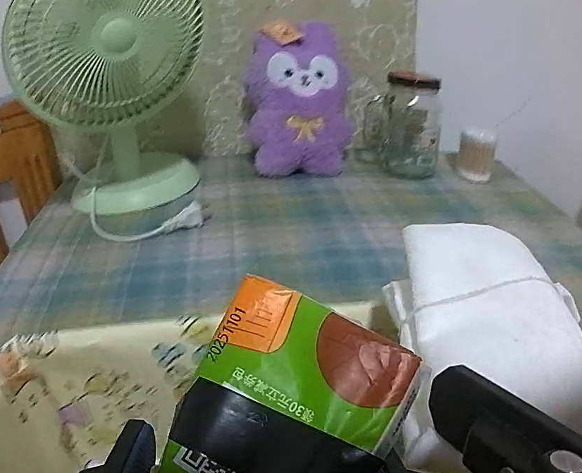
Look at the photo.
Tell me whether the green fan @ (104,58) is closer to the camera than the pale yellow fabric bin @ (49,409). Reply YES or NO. NO.
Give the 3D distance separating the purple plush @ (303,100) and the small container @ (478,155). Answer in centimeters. 25.8
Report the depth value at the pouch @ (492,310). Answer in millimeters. 126
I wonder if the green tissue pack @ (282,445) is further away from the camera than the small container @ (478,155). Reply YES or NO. NO.
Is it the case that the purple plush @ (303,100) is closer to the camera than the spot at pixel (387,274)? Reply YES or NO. NO.
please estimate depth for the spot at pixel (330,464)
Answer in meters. 0.087
